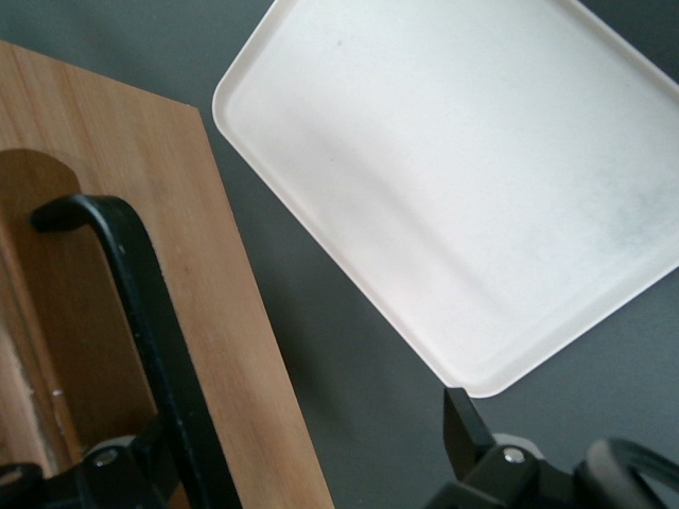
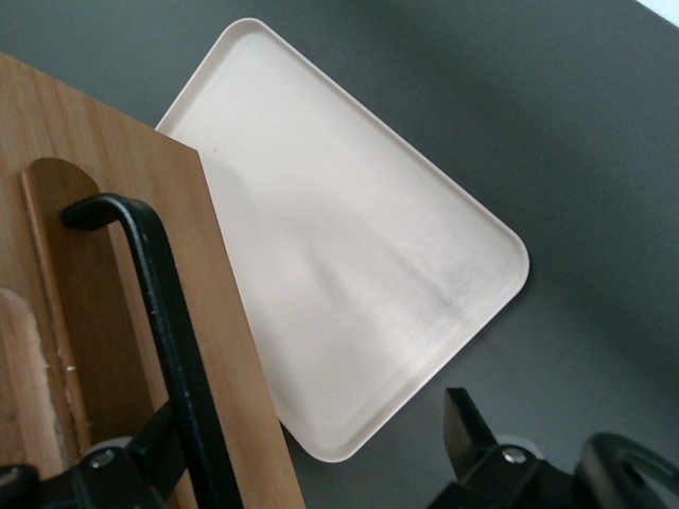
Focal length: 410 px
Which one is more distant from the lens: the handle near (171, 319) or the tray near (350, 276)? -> The tray
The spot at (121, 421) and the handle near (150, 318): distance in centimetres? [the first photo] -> 5.3 centimeters
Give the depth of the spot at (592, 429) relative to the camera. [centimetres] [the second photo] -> 31.4 centimeters
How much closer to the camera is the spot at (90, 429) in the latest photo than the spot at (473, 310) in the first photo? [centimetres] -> 21.7 centimeters
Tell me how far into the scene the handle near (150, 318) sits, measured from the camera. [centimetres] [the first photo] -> 11.2 centimeters
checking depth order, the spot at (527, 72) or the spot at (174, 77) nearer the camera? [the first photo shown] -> The spot at (527, 72)
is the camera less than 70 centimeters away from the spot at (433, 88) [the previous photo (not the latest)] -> Yep
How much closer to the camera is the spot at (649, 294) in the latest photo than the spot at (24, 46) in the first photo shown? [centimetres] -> 19.0 centimeters
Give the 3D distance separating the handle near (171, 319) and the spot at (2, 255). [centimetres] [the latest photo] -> 6.2 centimeters
